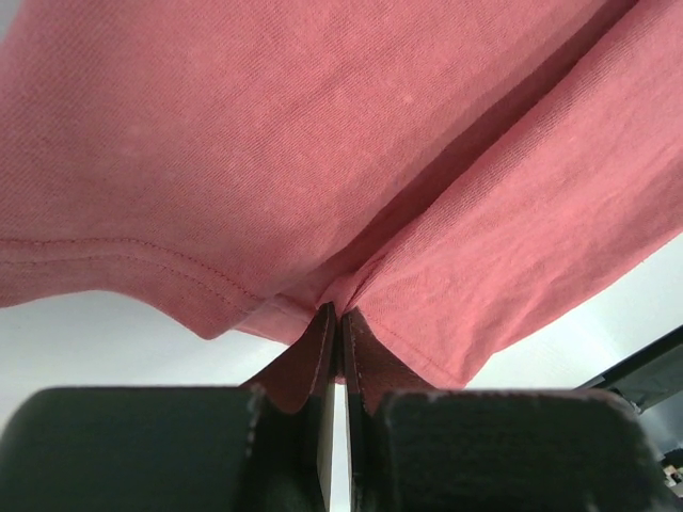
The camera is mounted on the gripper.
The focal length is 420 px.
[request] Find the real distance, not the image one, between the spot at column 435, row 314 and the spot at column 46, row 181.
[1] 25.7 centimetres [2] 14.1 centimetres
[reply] 2
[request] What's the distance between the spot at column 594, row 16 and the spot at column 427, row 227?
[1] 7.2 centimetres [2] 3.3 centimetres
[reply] 1
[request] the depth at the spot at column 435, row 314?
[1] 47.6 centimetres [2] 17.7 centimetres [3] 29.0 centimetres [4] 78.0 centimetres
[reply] 2
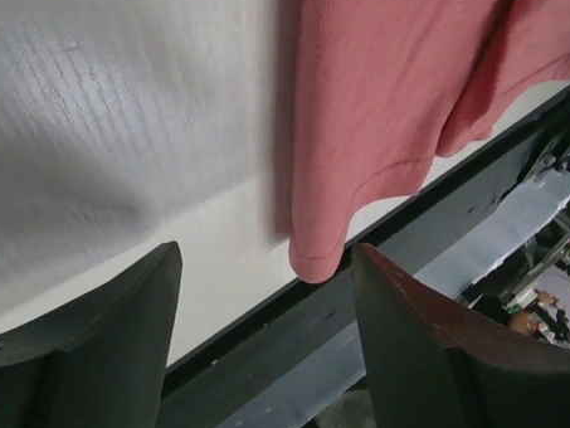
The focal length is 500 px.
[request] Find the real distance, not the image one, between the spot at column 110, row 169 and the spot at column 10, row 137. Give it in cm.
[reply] 2.8 centimetres
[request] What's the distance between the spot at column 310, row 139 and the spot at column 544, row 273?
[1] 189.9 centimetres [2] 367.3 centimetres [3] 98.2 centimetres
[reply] 2
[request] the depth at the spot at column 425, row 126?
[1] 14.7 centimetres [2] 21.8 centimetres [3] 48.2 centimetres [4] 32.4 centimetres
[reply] 2
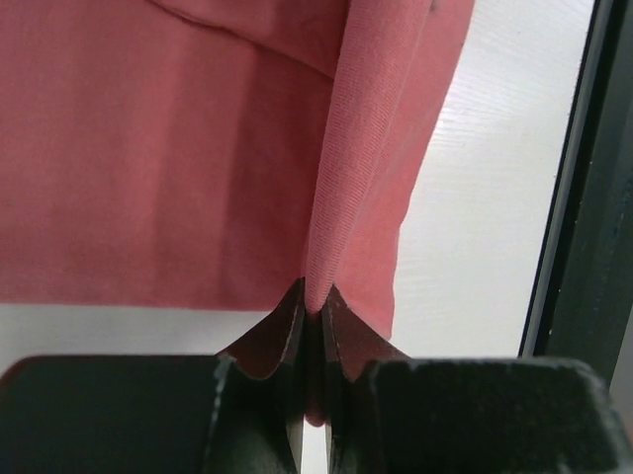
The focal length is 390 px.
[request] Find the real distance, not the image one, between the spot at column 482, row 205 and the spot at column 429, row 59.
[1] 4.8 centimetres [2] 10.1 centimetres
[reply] 2
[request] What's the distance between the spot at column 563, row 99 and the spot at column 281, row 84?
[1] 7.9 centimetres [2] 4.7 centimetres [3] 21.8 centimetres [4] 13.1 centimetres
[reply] 3
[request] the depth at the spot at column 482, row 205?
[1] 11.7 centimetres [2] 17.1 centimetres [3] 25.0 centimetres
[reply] 3
